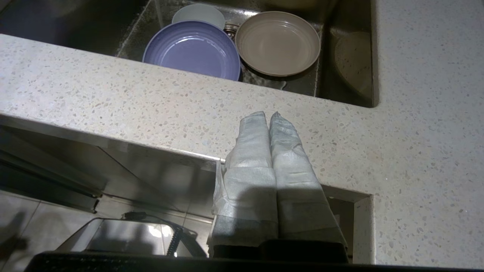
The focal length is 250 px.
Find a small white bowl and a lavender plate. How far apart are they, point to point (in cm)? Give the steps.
Small white bowl: at (198, 14), depth ≈ 60.4 cm
Lavender plate: at (193, 49), depth ≈ 51.2 cm
Offset in the image plane ≈ 12.2 cm
Depth offset = 60.4 - 51.2 = 9.2 cm
Total distance = √(offset in the image plane² + depth offset²) = √(12.2² + 9.2²) = 15.3 cm
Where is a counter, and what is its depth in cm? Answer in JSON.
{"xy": [113, 98], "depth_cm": 26.4}
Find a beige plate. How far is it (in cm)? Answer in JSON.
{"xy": [278, 42], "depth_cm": 58.7}
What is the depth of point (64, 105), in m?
0.258
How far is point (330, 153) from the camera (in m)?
0.247
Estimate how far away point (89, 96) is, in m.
0.263
